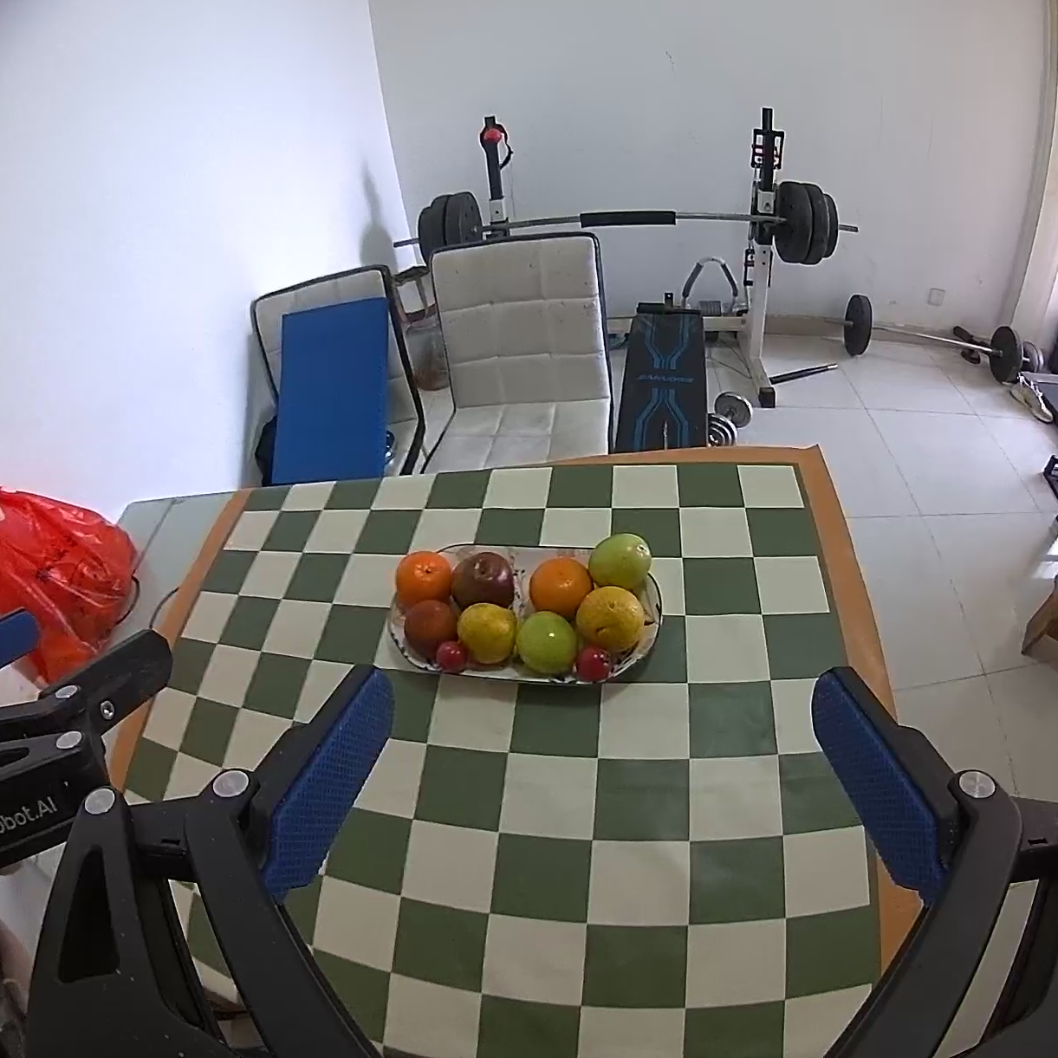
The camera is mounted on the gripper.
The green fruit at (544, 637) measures 53 mm across.
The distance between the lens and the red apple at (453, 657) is 460 mm.
